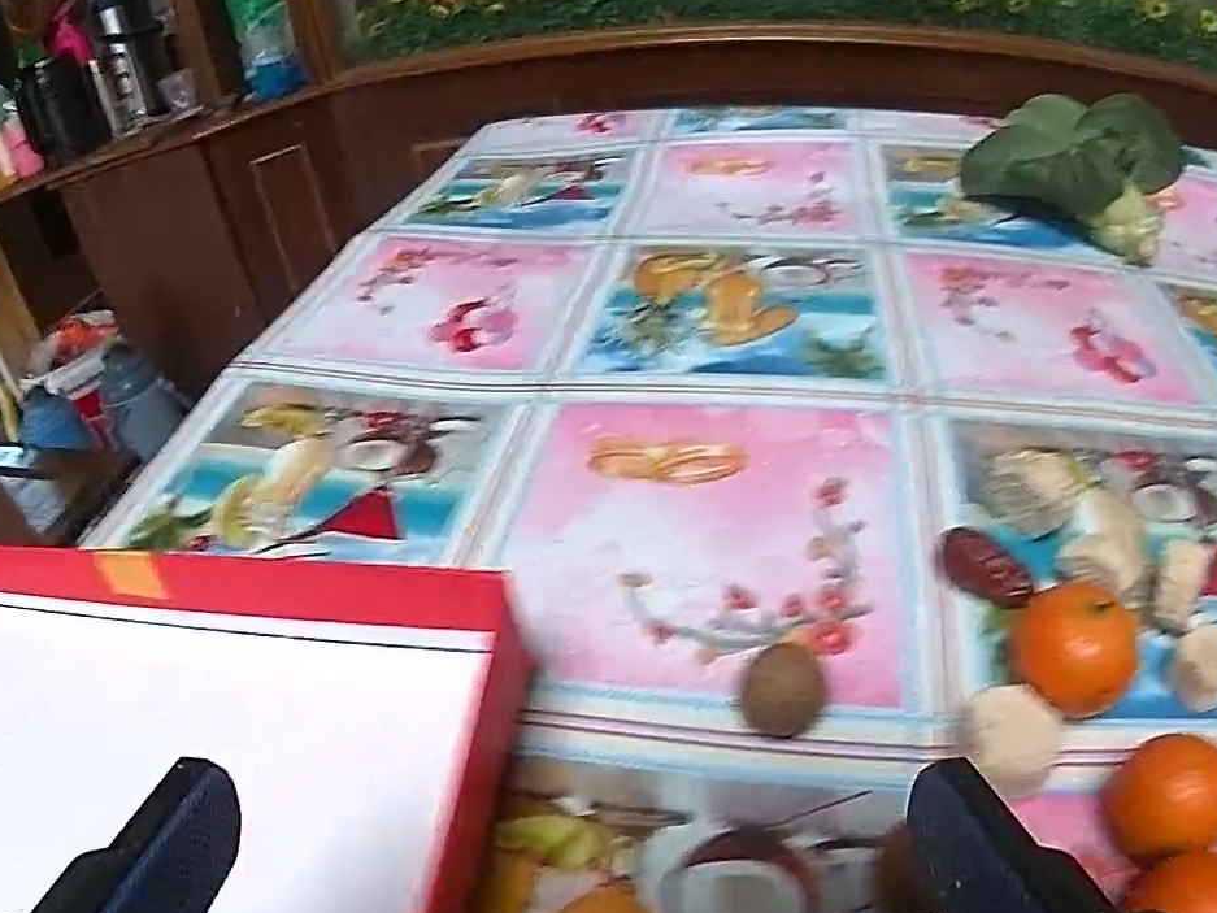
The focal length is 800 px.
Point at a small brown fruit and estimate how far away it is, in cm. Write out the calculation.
Pixel: (781, 687)
Endpoints: (782, 640), (782, 739)
Size in the image = 739 - 640 = 99 px
Real size: about 2.4 cm
Distance = focal length * real size / size in the image = 800 * 2.4 / 99 = 19.4 cm
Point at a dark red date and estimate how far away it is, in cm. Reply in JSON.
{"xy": [985, 568], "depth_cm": 20.7}
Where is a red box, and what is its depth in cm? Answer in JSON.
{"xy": [482, 768], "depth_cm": 16.1}
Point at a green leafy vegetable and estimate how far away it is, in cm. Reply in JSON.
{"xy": [1079, 166], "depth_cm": 34.8}
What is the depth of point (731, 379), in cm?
30.8
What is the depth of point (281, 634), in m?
0.22
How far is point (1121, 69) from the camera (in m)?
0.89
